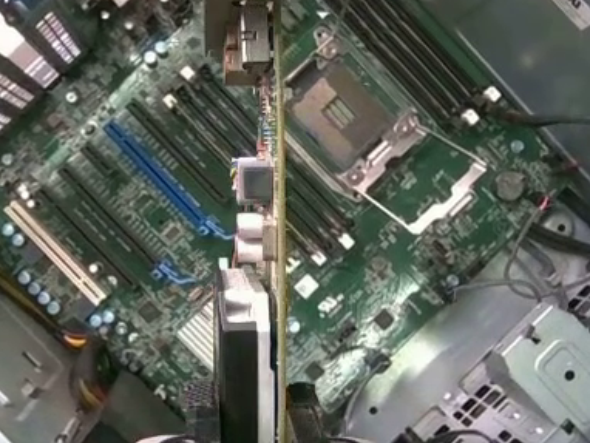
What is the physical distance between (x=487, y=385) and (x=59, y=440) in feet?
0.963

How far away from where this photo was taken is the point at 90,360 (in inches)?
12.97

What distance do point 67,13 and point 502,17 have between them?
0.821 feet

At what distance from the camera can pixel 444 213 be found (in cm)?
37.3

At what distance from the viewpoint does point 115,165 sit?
0.390 metres

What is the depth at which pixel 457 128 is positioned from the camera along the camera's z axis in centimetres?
42.7

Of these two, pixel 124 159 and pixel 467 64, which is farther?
pixel 467 64

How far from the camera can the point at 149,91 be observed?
0.393 meters

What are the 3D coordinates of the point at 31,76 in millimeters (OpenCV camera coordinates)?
(-154, -85, 339)

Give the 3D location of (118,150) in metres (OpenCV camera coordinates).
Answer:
(-0.117, -0.047, 0.390)

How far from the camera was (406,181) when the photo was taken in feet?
1.392

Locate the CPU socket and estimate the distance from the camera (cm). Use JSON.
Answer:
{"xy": [359, 128], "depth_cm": 41.5}

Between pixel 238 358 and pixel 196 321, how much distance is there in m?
0.270

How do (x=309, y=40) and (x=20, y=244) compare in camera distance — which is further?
(x=309, y=40)

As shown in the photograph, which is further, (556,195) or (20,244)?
(556,195)

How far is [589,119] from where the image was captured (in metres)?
0.361

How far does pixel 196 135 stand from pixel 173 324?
0.417 ft

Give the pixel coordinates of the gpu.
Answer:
(260, 227)

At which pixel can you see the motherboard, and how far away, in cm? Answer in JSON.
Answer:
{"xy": [142, 227], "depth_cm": 39.5}

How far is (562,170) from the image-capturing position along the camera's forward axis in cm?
43.5
